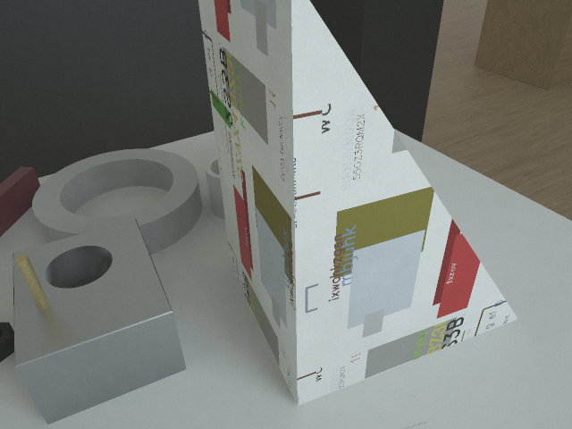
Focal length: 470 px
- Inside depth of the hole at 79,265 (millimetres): 21
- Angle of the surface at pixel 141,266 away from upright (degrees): 90
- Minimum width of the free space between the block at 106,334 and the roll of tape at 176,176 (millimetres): 16
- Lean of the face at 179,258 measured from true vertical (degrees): 90
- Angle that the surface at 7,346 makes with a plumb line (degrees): 1
